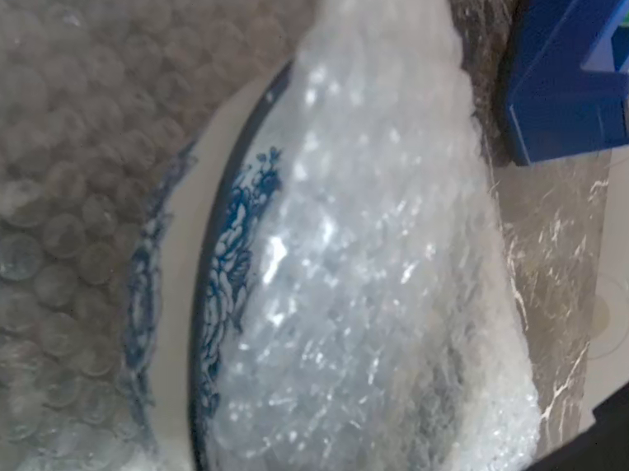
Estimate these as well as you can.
1. Depth to the bowl at (182, 294), please. Measure in meters. Tell me briefly.
Depth: 0.083 m.
2. distance from camera to the surface at (29, 32)? Measure in meters. Tell me briefly.
The depth is 0.112 m.
3. Checking: how far is the surface at (213, 437) from my camera right now? Measure in meters. Tell me briefly.
Maybe 0.079 m.
4. what depth is the surface at (498, 110) at
Measure in meters. Tell me briefly.
The depth is 0.337 m.
